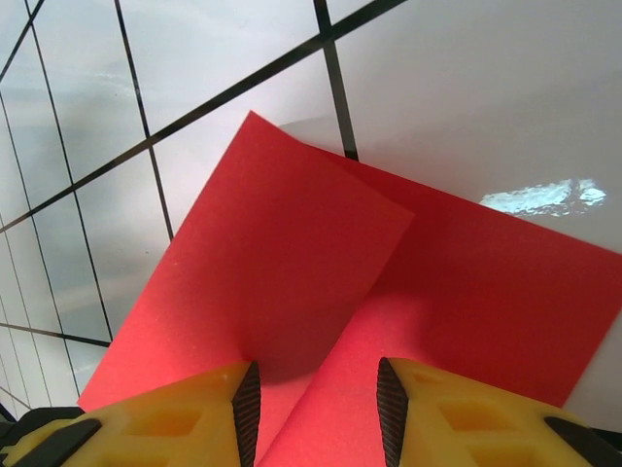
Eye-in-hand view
How deep is the red paper at (284, 242) relative to the fingertips, in the gripper's pointing direction in cm?
=> 2.0
Does the ray from the fingers go within 1.8 centimeters of the red paper at (284, 242)? (yes/no)
=> no
